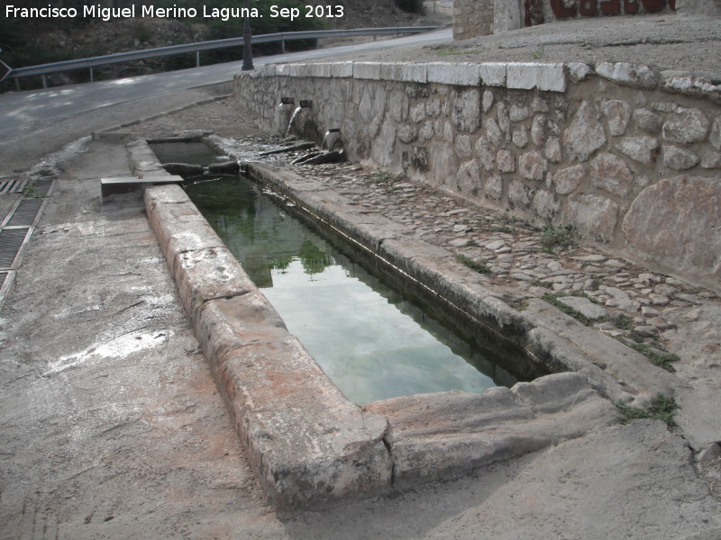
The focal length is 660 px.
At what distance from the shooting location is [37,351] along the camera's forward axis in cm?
304

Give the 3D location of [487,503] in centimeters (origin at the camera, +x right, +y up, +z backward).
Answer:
(38, -70, -198)

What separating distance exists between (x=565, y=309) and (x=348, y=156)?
509cm

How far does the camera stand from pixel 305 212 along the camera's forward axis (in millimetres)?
6199

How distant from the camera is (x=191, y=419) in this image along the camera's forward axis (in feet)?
7.98

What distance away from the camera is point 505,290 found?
140 inches

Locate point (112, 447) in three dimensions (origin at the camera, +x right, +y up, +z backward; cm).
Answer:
(-85, -61, -226)

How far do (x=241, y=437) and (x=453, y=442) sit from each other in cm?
71

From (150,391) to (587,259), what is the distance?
102 inches

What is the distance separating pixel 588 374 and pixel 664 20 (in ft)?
17.1

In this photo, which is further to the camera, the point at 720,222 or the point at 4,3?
the point at 4,3

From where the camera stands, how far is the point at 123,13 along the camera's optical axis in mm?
22469

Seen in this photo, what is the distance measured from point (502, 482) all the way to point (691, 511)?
54cm

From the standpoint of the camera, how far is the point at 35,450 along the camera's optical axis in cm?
226

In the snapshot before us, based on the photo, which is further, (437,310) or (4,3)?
(4,3)

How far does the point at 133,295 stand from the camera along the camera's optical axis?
3703 millimetres

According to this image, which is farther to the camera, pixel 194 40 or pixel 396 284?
pixel 194 40

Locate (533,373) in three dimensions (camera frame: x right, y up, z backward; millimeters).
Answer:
(802, -477, -3061)

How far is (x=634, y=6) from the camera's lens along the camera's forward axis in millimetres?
7363

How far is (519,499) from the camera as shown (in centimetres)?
200

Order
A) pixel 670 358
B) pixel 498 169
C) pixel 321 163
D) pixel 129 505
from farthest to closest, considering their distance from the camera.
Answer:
pixel 321 163
pixel 498 169
pixel 670 358
pixel 129 505

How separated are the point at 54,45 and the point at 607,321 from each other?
21340 millimetres

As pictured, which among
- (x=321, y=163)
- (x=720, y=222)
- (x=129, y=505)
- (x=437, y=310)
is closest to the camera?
(x=129, y=505)
